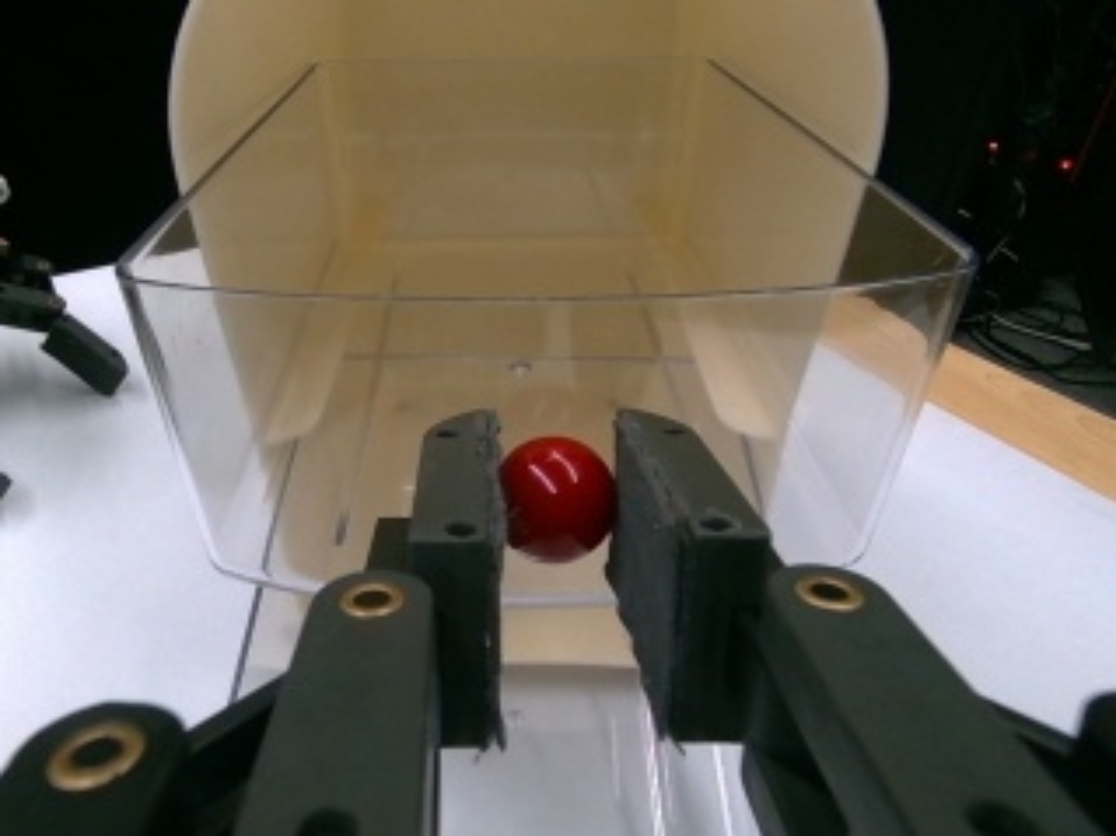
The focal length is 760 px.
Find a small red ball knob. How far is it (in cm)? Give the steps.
Location: (558, 494)
Endpoints: (550, 435), (569, 560)
Apparent size = √((569 − 550)² + (560 − 435)²) = 126 px
Actual size ≈ 1.8 cm
Depth = focal length × actual size ÷ apparent size = 760 × 1.8 ÷ 126 = 10.9 cm
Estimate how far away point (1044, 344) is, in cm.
179.3
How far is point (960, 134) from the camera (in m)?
1.606
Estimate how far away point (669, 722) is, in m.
0.080
